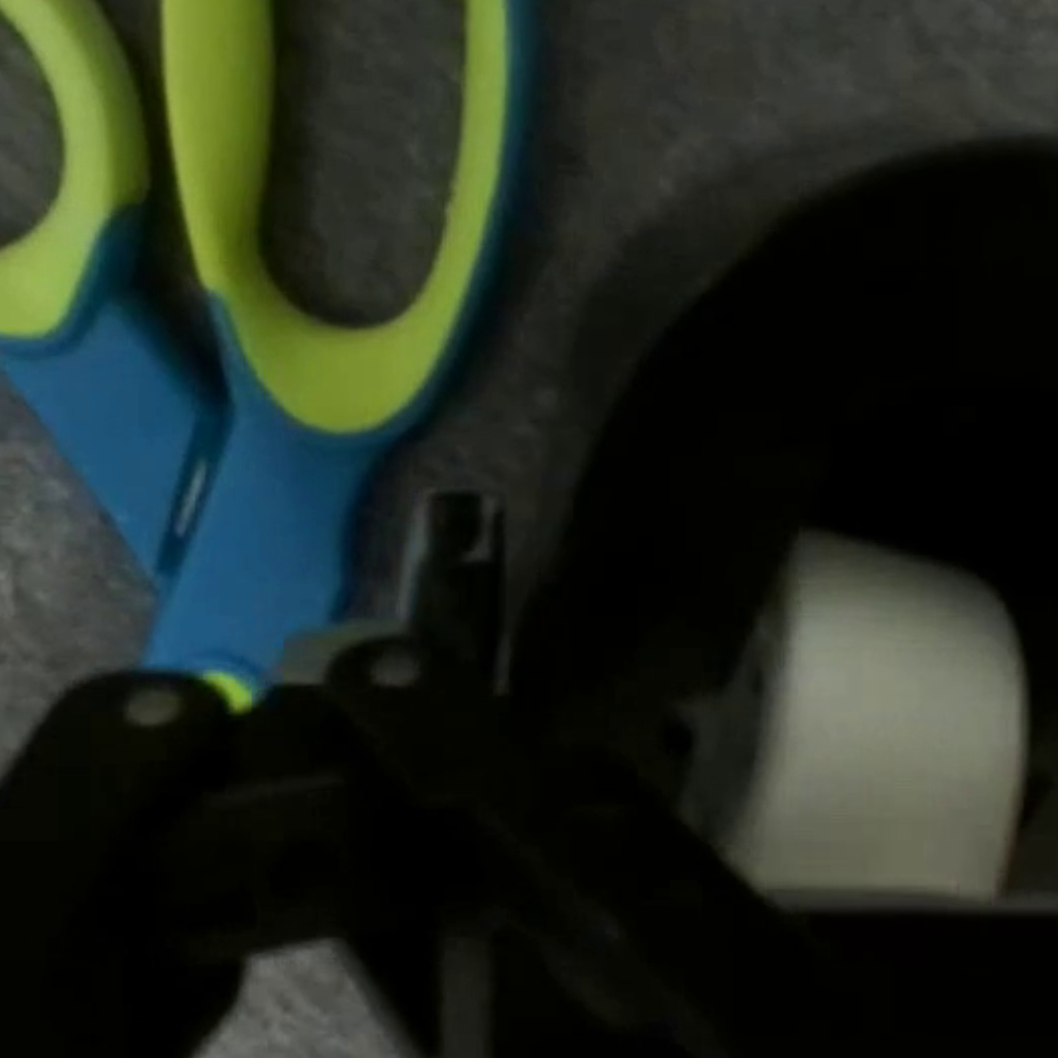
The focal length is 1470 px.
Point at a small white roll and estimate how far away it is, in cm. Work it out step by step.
Location: (886, 660)
Endpoints: (738, 704), (1024, 746)
Apparent span = √((1024 - 738)² + (746 - 704)²) = 289 px
True span ≈ 2.3 cm
Distance from the camera = focal length × true span / apparent span = 1470 × 2.3 / 289 = 11.7 cm
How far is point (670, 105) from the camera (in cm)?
16.3
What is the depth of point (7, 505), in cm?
17.8
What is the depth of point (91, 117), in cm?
15.2
